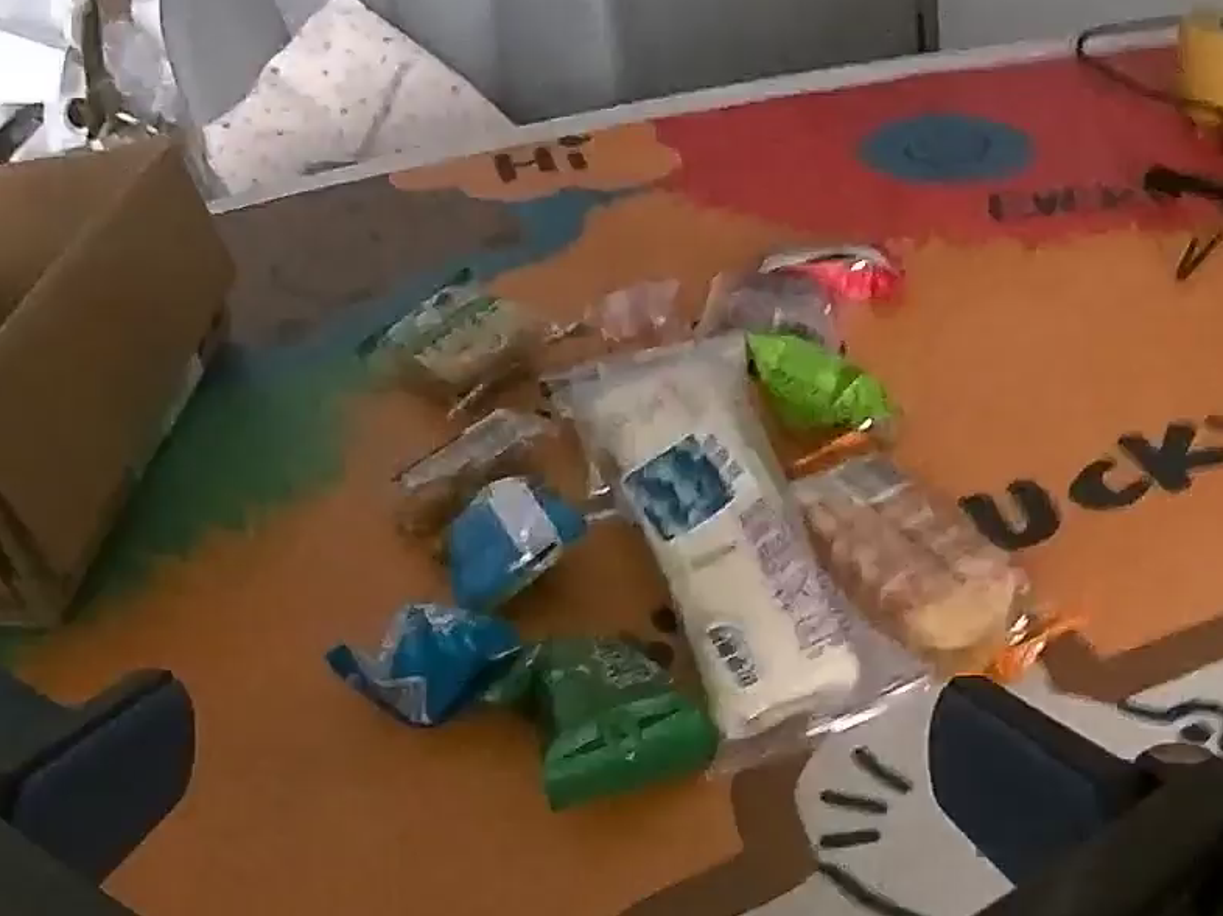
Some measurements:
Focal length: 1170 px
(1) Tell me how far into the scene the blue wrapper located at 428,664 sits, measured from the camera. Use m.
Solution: 0.312 m.
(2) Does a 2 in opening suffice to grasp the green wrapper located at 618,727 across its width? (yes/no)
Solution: yes
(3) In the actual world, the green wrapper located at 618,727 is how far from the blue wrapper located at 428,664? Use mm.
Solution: Looks like 60 mm.
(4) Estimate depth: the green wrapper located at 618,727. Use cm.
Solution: It's 28.0 cm away.
